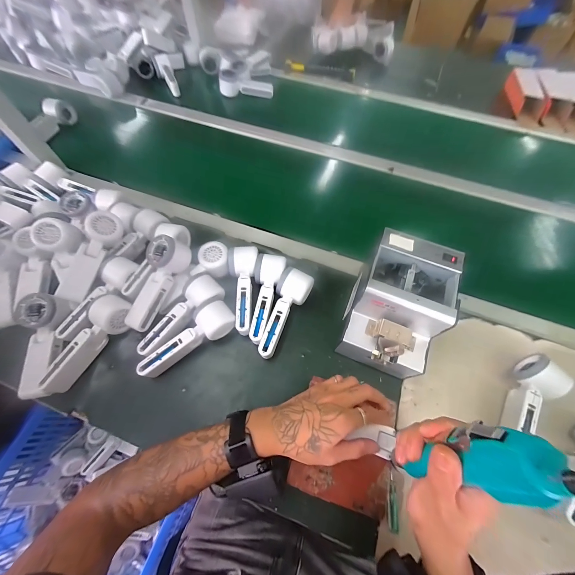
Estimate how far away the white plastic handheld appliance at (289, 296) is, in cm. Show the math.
Edge pixels: (307, 273), (259, 354)
Physical size ≈ 16.4 cm
Apparent size = sqrt((307 - 259)^2 + (354 - 273)^2) = 94 px
Focal length ≈ 260 px
Depth = focal length * physical size / apparent size = 260 * 16.4 / 94 = 45.4 cm
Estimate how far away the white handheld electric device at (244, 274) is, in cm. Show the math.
Edge pixels: (249, 246), (239, 333)
Physical size ≈ 16.0 cm
Apparent size = sqrt((249 - 239)^2 + (333 - 246)^2) = 88 px
Depth = focal length * physical size / apparent size = 260 * 16.0 / 88 = 47.3 cm
